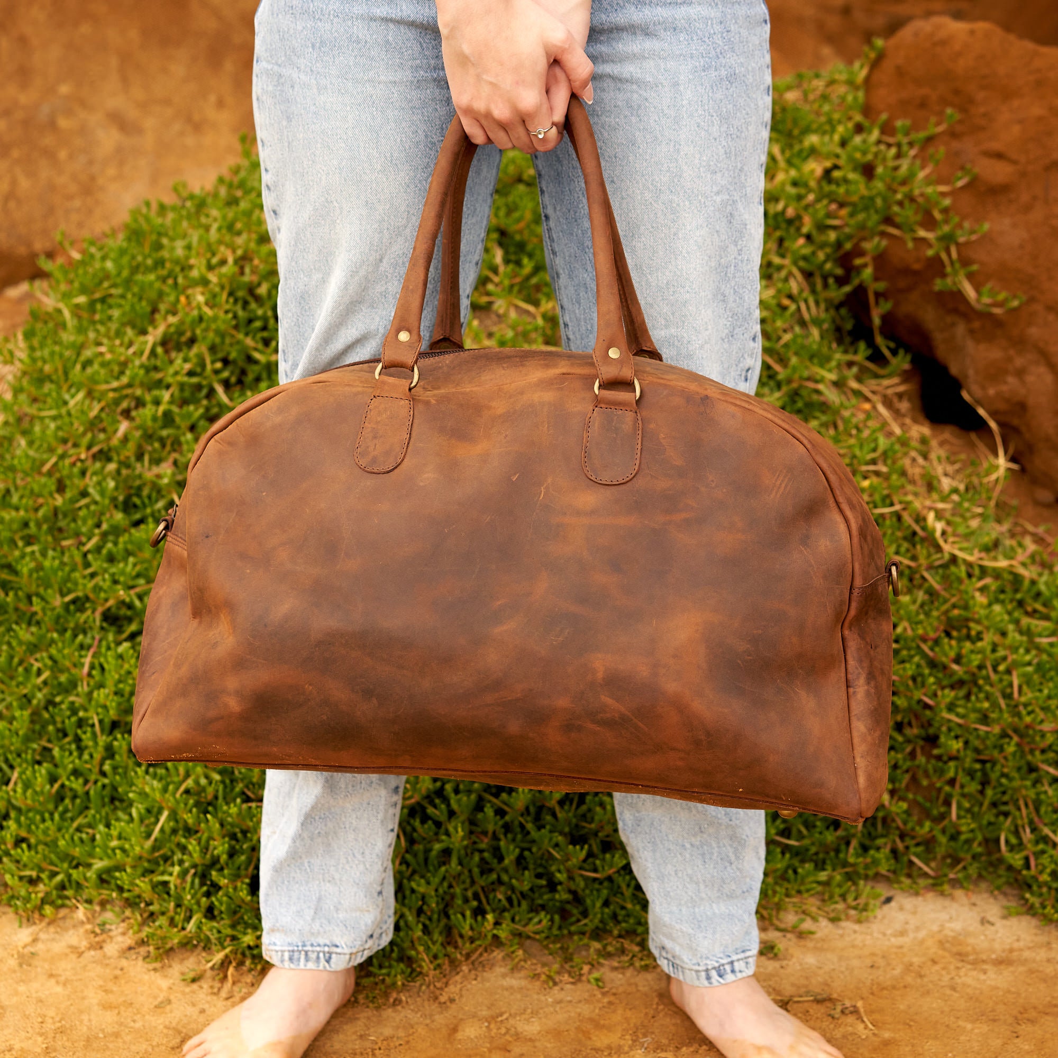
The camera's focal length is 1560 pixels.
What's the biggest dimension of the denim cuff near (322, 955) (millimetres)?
121 millimetres.

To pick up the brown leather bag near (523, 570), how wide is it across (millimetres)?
531 millimetres.

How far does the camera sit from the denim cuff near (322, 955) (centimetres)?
147.2 centimetres.

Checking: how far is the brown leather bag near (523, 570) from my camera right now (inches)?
47.3 inches.

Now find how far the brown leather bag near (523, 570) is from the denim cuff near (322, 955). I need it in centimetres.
49.7 centimetres.

